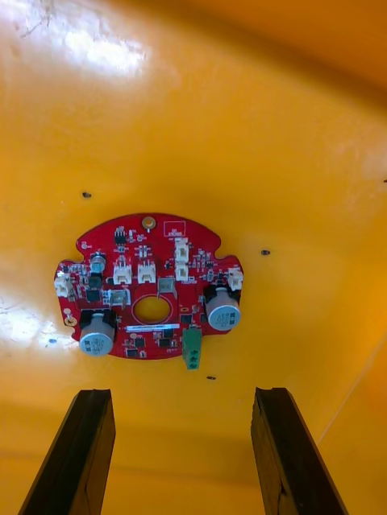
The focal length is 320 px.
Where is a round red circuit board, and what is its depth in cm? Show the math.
Location: (154, 286)
Edge pixels: (55, 274), (239, 300)
Size in the image = √((239 − 55)² + (300 − 274)²) = 186 px
Physical size ≈ 8.8 cm
Depth = focal length × physical size / size in the image = 320 × 8.8 / 186 = 15.1 cm
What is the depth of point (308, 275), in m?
0.17
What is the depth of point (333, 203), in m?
0.16
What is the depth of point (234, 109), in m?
0.14
